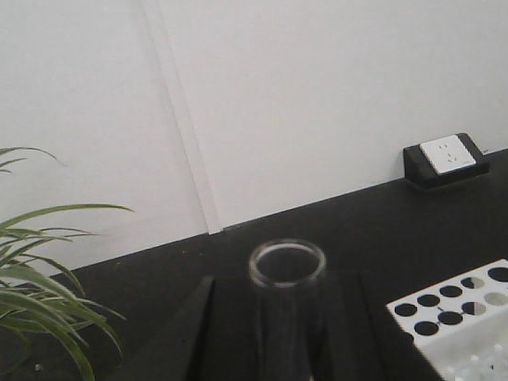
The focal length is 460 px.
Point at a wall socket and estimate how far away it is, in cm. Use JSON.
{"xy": [446, 152], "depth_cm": 97.2}
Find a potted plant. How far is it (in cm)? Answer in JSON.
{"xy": [35, 303], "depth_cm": 42.4}
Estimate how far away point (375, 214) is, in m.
0.89
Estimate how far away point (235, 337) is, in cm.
9.4
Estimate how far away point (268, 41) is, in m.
0.85
